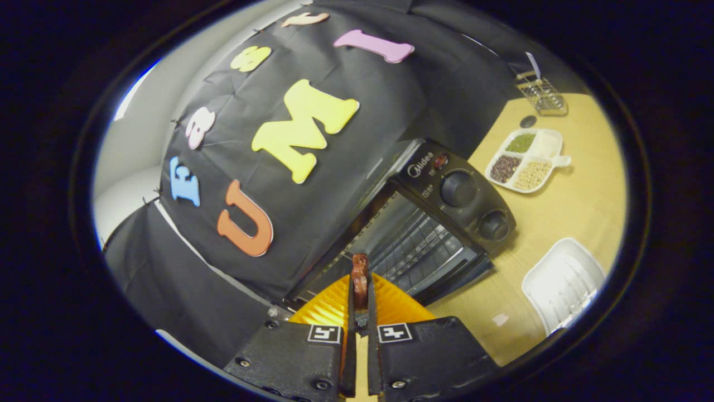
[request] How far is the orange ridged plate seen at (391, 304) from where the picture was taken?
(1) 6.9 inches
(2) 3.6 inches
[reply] 2
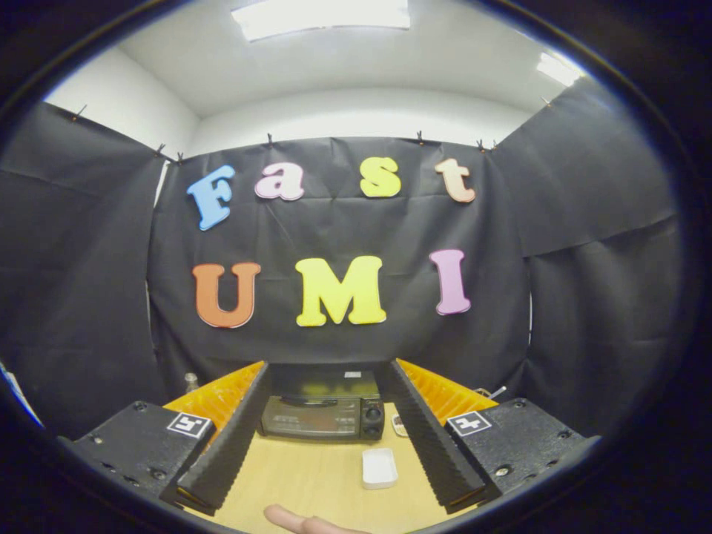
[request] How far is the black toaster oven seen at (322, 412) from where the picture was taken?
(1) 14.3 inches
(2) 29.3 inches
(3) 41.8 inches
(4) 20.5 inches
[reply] 4
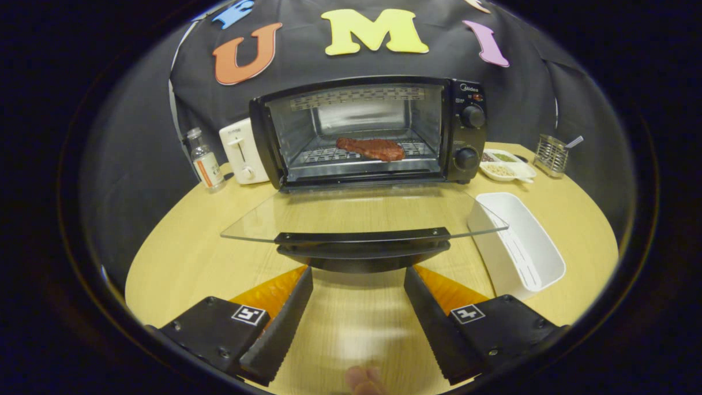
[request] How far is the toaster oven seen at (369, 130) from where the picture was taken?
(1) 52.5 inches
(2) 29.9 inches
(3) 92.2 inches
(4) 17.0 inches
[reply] 4
